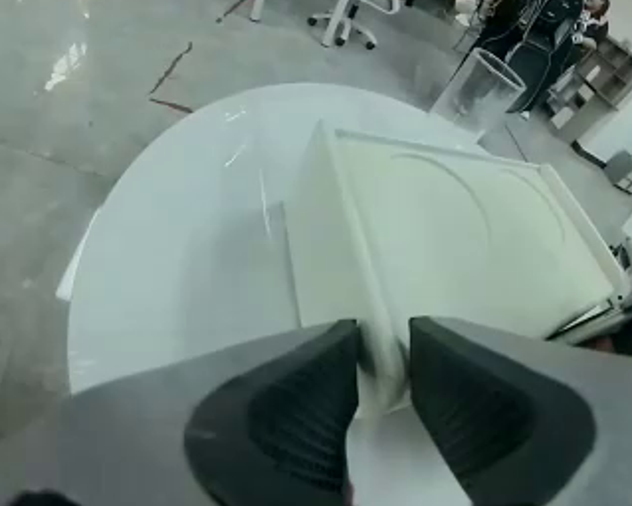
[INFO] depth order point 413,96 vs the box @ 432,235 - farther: point 413,96
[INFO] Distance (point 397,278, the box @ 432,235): 27 mm
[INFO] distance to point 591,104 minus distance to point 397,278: 1954 mm
